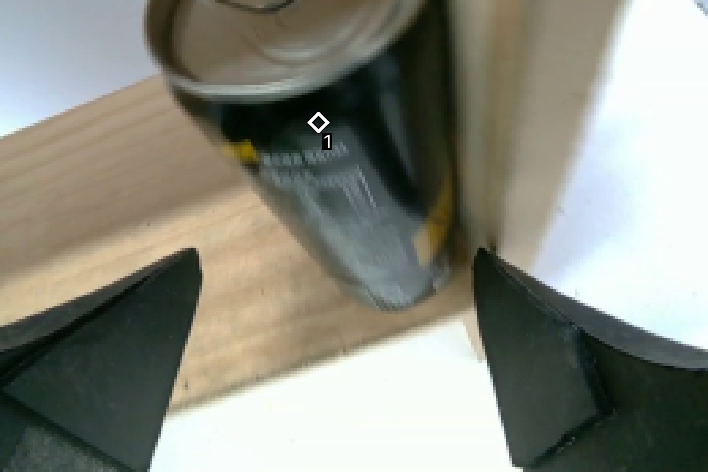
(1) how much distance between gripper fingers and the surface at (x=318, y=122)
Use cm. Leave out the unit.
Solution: 7.4
